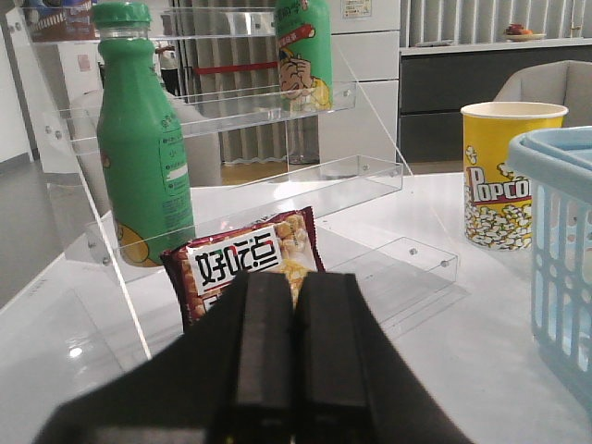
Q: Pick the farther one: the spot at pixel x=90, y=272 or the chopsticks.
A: I don't see any chopsticks in this image.
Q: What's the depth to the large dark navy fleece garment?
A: I can't spot any large dark navy fleece garment.
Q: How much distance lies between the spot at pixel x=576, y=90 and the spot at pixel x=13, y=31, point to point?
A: Close to 1.678m.
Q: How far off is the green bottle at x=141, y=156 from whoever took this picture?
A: About 0.350m.
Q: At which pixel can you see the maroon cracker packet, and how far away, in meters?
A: x=248, y=264, 0.370m
